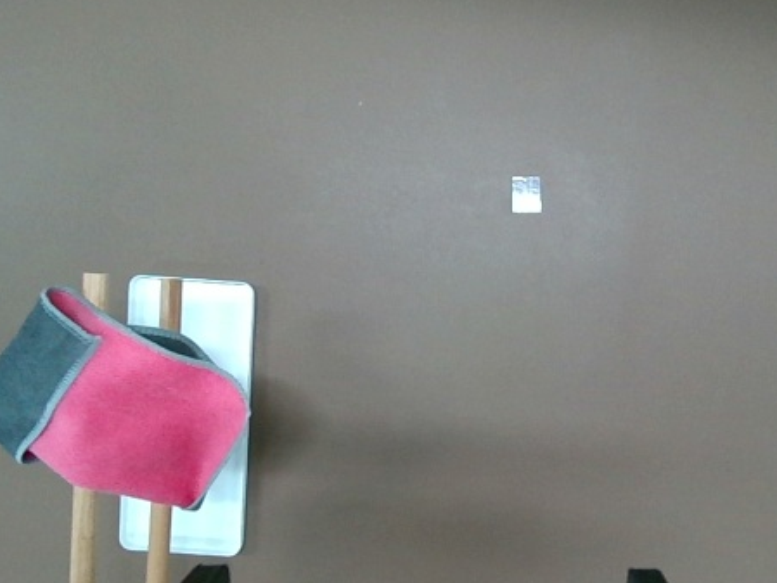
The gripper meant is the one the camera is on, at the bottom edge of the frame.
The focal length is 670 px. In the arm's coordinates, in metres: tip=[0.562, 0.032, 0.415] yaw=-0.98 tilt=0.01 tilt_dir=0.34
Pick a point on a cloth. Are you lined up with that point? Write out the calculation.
Cloth: pixel (125, 407)
Going straight down, the gripper lands at: (462, 361)
Gap right in the picture ≈ -0.209 m
Gap up in the picture ≈ -0.003 m
Picture right, in the arm's axes = (cos(yaw), sin(yaw)) = (cos(-0.98), sin(-0.98)) = (0.557, -0.830)
Picture up, in the arm's axes = (-sin(yaw), cos(yaw)) = (0.830, 0.557)
Move = gap right · picture right + gap up · picture up = -0.209 · (0.557, -0.830) + (-0.003) · (0.830, 0.557) = (-0.119, 0.172) m
Goal = tip + move = (0.562, 0.032) + (-0.119, 0.172) = (0.443, 0.204) m
Distance to move = √((-0.119)² + 0.172²) = 0.209 m
Lined up (within 0.02 m)? 0.209 ≥ 0.02, so no
